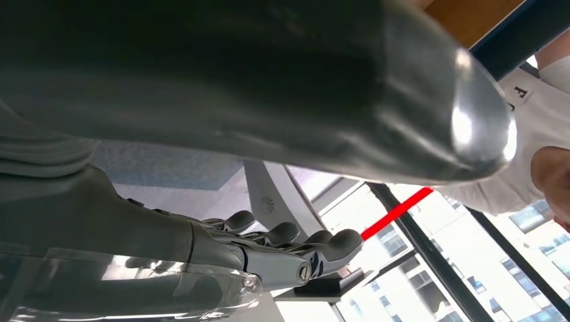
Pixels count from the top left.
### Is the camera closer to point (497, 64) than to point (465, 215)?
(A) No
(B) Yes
(B)

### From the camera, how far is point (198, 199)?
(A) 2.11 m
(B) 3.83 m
(A)

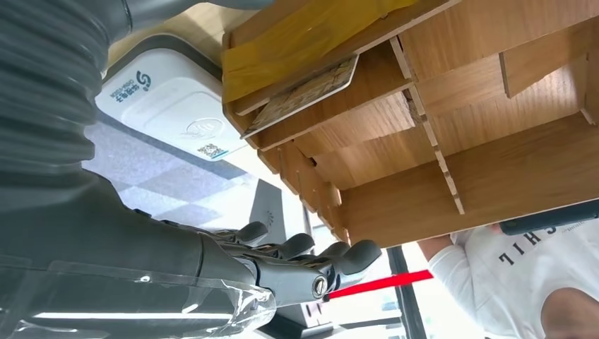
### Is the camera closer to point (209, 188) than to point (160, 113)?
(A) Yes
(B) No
(B)

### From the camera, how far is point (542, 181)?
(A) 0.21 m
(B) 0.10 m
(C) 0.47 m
(A)

